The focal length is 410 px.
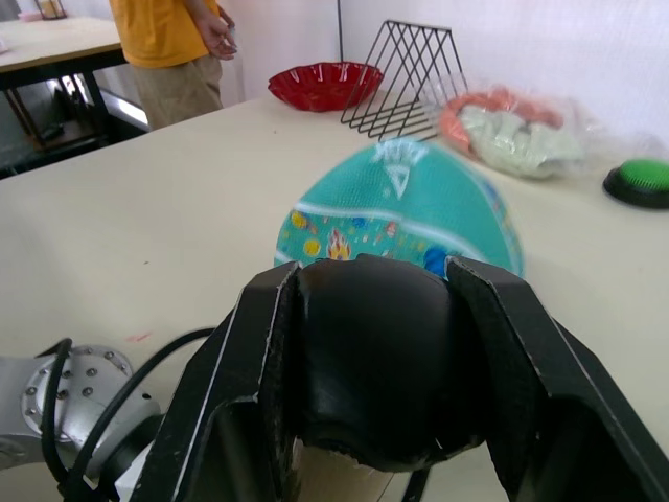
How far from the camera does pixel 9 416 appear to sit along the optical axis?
22.3cm

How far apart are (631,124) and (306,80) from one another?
624mm

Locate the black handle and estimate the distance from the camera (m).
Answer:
(372, 355), 0.069 m

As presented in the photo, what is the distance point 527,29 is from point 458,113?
241mm

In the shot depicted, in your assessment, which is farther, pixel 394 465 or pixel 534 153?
pixel 534 153

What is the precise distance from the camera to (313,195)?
31.1 cm

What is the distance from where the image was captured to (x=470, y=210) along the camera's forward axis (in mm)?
245

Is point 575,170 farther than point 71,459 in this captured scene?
Yes

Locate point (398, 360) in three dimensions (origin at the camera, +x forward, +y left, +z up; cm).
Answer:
(6.8, -1.1, -1.9)

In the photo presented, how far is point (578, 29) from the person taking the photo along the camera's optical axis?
2.086 feet

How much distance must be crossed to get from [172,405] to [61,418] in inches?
8.47

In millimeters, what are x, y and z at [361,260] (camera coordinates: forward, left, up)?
(89, -6, -3)

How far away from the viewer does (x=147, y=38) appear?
1029 millimetres

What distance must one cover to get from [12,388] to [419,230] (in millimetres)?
257

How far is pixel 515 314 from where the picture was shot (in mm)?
65

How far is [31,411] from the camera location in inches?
8.87

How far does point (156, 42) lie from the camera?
1034 mm

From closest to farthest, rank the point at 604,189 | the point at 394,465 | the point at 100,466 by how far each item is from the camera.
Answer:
the point at 394,465, the point at 100,466, the point at 604,189
